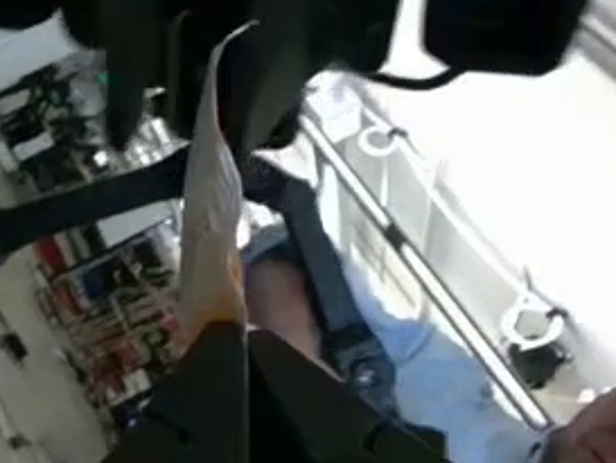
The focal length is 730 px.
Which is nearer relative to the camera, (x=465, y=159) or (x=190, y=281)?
(x=190, y=281)

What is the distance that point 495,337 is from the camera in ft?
13.93

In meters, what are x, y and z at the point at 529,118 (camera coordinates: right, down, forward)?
(0.985, -0.516, 3.543)

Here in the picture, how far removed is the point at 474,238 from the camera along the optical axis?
419.2 cm

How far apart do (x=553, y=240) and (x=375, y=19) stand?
3.66m

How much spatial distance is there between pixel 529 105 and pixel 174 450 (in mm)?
3636

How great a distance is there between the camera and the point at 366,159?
190.00 inches

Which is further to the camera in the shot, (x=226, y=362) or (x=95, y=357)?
(x=95, y=357)

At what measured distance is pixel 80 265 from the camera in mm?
5329

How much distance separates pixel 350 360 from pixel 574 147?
9.551ft

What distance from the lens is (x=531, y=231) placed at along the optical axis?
3805 millimetres

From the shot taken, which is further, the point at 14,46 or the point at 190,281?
the point at 14,46

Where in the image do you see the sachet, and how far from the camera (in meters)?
(220, 303), 0.107 meters

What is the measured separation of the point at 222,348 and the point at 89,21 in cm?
12.1

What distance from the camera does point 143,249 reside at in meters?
5.56

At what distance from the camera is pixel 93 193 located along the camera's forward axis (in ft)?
2.10

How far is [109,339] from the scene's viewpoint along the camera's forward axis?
17.009ft

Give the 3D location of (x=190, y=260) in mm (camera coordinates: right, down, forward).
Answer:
(-18, 5, 112)
